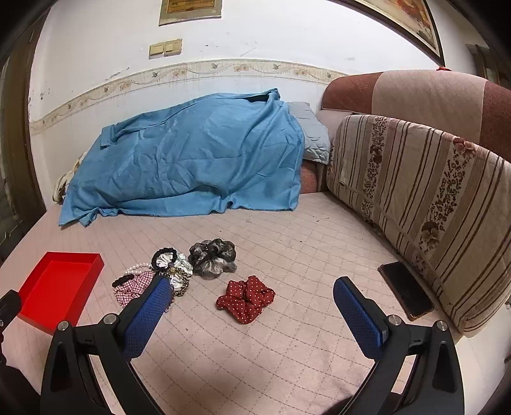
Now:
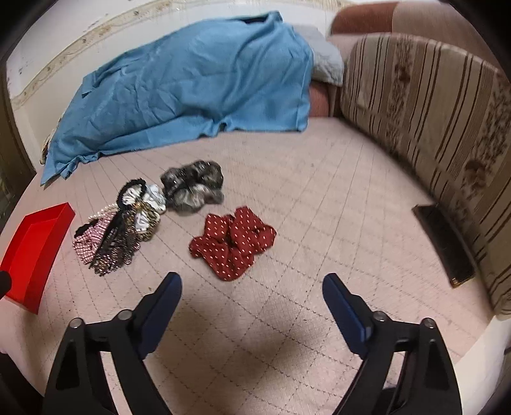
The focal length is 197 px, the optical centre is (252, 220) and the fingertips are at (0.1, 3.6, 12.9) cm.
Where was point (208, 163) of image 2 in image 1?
[225, 243]
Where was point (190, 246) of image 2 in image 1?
[217, 301]
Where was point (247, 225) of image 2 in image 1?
[257, 288]
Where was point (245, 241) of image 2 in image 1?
[256, 299]
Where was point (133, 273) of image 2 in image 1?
[170, 318]
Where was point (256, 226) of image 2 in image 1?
[262, 289]
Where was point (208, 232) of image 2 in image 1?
[230, 293]
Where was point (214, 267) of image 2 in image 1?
[236, 315]
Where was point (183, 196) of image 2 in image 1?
[208, 266]
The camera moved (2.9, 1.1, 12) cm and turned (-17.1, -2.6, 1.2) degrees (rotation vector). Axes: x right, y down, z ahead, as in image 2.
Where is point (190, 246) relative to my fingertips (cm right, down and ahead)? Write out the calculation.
In image 1: (217, 301)
Lens distortion: small
Corrected for the turn = (217, 301) rotated by (17.1, 2.6, -1.2) degrees = (229, 238)
Shift in x = 229 - 190 = 39 px
Pixels from centre = 229 - 252 = -23 px
Depth = (focal length * move right - pixels from centre * move ahead) / shift = (197 * 2.9 - (-23) * 12) / 39 = (571.3 - (-276)) / 39 = 847.3 / 39 = 21.7 cm
Right of the camera ≈ -7.1 cm
Down from the camera ≈ 3.0 cm
Offset = (right, down, depth) - fingertips = (-7.1, 3.0, 21.7) - (0.1, 3.6, 12.9) = (-7.2, -0.6, 8.8) cm
Between the fingers? no
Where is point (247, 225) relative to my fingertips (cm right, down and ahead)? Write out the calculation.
In image 1: (257, 288)
Lens distortion: small
Corrected for the turn = (257, 288) rotated by (17.1, 2.6, -1.2) degrees = (266, 227)
Shift in x = 266 - 247 = 19 px
Pixels from centre = 266 - 252 = 14 px
Depth = (focal length * move right - pixels from centre * move ahead) / shift = (197 * 2.9 - 14 * 12) / 19 = (571.3 - 168) / 19 = 403.3 / 19 = 21.2 cm
Right of the camera = (x - centre x) * depth / focal length = (247 - 252) * 21.2 / 197 = -0.5 cm
Down from the camera = (y - centre y) * depth / focal length = (225 - 220) * 21.2 / 197 = 0.5 cm
Offset = (right, down, depth) - fingertips = (-0.5, 0.5, 21.2) - (0.1, 3.6, 12.9) = (-0.6, -3.1, 8.3) cm
Between the fingers? no
